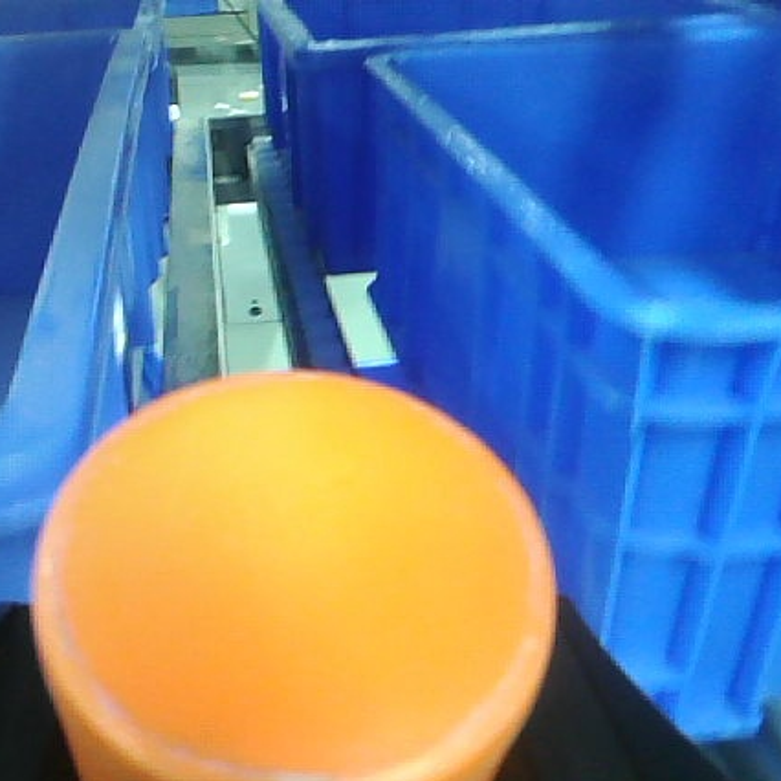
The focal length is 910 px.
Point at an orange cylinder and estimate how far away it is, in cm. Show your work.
Location: (294, 569)
Edge pixels: (33, 625), (554, 625)
Span in the image = 554 - 33 = 521 px
Physical span ≈ 4.6 cm
Depth = focal length × physical span / span in the image = 910 × 4.6 / 521 = 8.0 cm
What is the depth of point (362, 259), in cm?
65.3
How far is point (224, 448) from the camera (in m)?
0.091
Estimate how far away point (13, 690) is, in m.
0.093
